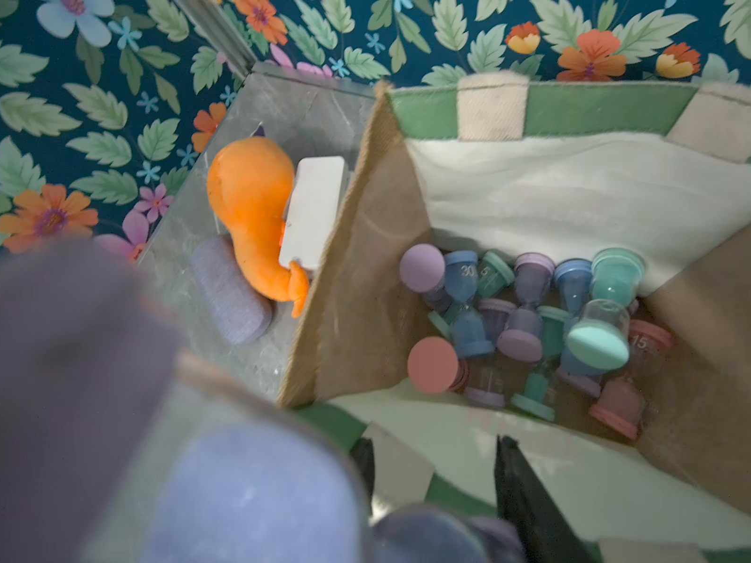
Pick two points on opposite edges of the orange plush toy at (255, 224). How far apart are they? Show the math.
True size ≈ 18.7 cm
Edges: (245, 139), (265, 296)
Size in the image = √((265 - 245)² + (296 - 139)²) = 158 px
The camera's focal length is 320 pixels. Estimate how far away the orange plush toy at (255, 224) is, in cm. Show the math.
Depth = focal length × true size / size in the image = 320 × 18.7 / 158 = 37.9 cm
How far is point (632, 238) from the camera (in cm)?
25.6
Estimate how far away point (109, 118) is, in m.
0.474
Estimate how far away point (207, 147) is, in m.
0.540
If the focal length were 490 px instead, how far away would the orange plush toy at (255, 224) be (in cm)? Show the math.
Depth = focal length × true size / size in the image = 490 × 18.7 / 158 = 58.0 cm
